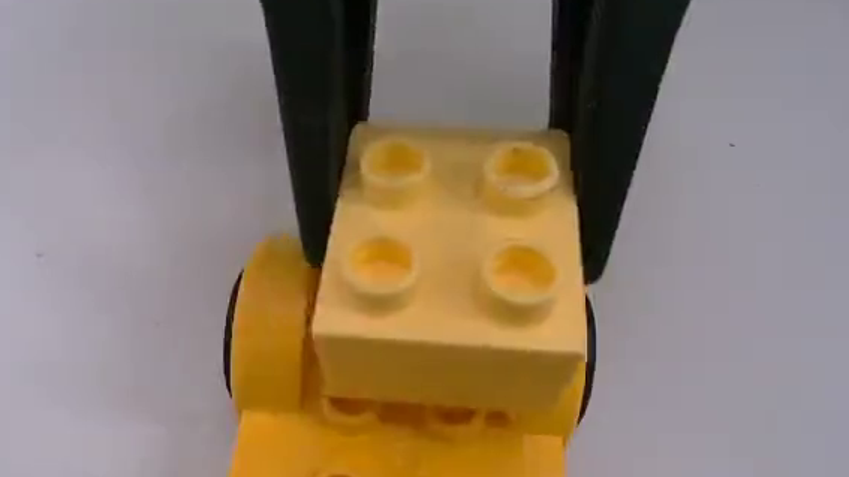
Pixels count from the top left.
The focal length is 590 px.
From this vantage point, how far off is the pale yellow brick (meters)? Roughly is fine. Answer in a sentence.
From the look of it, the pale yellow brick is 0.08 m from the camera.

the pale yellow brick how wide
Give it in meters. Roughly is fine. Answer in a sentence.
The span of the pale yellow brick from edge to edge is 0.03 m.

